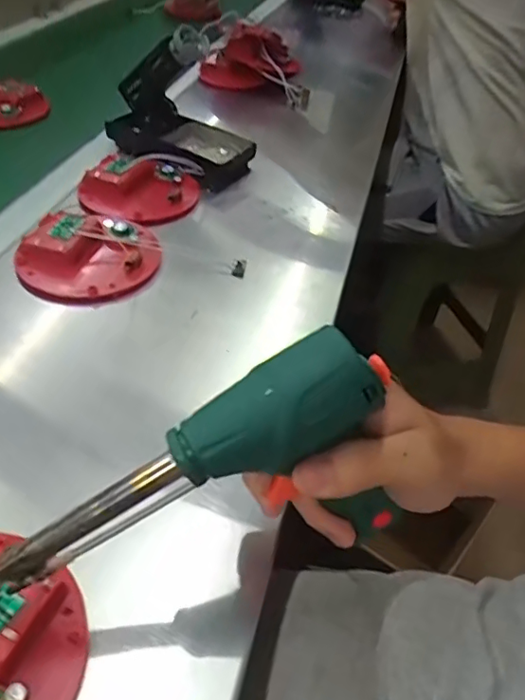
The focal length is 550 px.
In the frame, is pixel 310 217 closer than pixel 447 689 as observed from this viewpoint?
No

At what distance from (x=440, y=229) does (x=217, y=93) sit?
465 mm

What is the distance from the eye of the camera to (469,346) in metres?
1.66

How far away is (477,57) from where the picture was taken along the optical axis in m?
0.90

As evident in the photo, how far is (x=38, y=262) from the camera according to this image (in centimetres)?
47.2

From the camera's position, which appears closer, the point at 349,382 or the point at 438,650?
the point at 349,382

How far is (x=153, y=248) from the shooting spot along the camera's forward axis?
49.9cm

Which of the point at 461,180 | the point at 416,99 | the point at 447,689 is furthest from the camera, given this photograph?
the point at 416,99

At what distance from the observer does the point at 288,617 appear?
36.3 cm

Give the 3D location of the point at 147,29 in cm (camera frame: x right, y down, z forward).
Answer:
(-26.2, -72.8, 125.2)

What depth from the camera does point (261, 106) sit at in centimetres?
88.8

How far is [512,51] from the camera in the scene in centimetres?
83.5

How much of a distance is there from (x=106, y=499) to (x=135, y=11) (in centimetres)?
131.0

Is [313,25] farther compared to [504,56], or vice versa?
[313,25]

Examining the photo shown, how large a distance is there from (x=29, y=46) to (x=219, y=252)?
1.03 metres

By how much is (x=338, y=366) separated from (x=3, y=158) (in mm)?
695

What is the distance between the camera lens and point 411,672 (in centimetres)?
34.8

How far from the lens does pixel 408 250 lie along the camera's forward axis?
43.22 inches

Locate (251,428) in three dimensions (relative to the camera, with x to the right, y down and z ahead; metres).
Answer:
(-0.004, 0.031, 0.219)

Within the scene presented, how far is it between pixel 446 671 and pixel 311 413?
0.24 metres

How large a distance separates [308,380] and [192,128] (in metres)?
0.57

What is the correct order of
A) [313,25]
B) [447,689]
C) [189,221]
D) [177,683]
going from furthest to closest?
1. [313,25]
2. [189,221]
3. [177,683]
4. [447,689]

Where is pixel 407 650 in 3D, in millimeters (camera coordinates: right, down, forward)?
(94, 195, 357)
